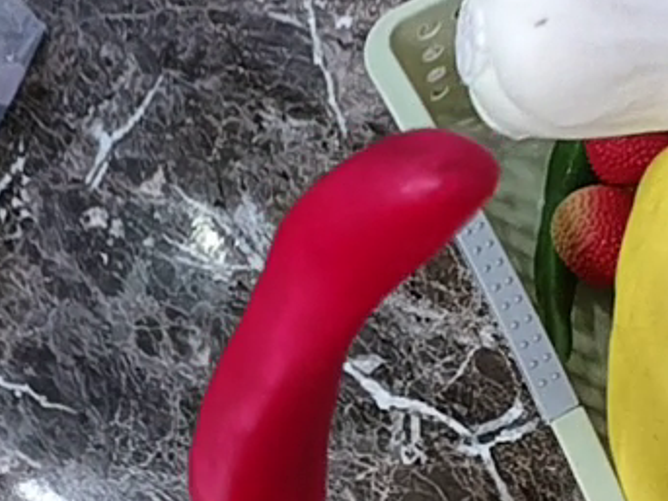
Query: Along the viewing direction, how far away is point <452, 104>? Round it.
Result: It's about 26 cm away.
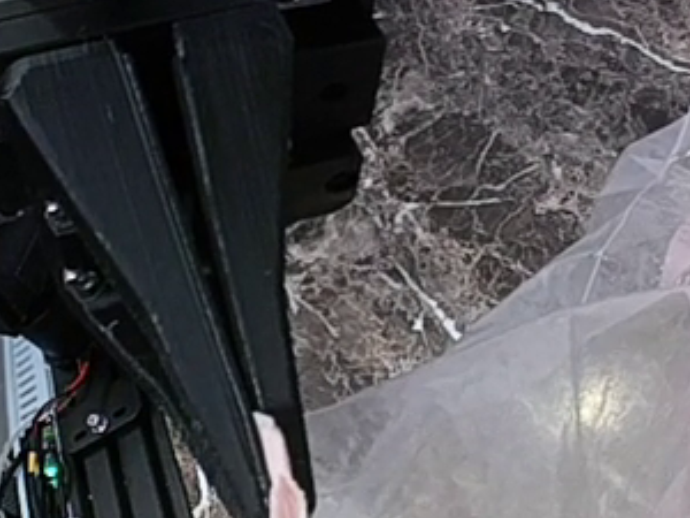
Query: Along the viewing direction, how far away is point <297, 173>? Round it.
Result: It's about 17 cm away.
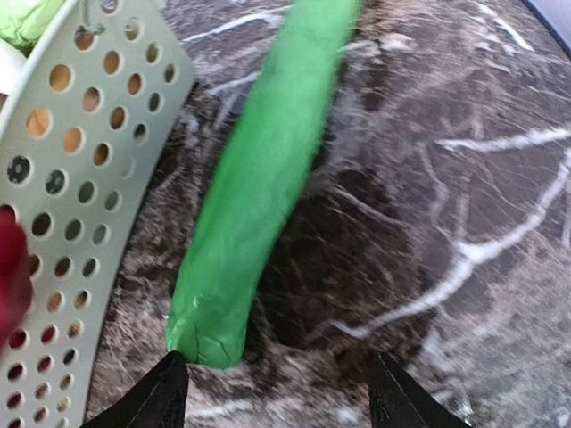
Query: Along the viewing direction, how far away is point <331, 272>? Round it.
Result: It's about 11 cm away.
